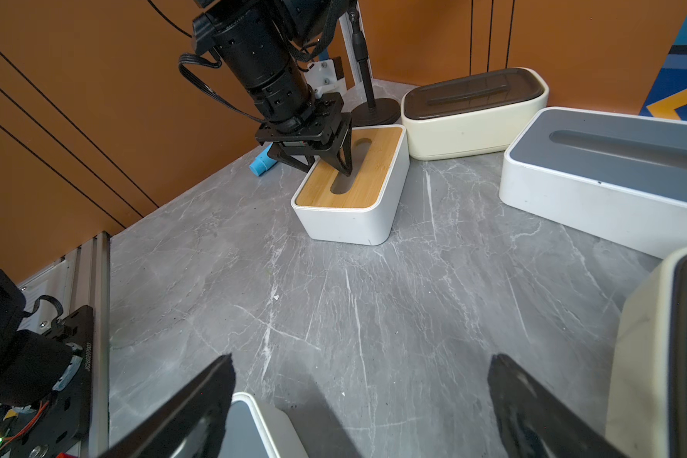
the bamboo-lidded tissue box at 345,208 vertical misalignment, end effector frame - 4 cm down
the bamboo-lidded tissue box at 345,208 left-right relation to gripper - left
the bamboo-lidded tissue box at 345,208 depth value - 31 cm
